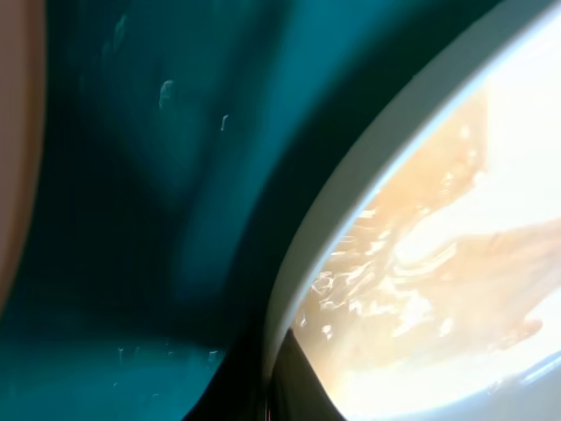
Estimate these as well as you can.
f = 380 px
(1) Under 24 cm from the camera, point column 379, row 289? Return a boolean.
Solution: True
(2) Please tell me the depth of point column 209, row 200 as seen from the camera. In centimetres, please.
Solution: Roughly 7.5 cm
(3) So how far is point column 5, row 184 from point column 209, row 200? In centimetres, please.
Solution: Roughly 3.5 cm
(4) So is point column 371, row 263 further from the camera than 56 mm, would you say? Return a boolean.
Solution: True
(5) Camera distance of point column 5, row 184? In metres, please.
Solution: Roughly 0.059 m
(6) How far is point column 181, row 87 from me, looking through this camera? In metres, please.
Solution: Roughly 0.062 m
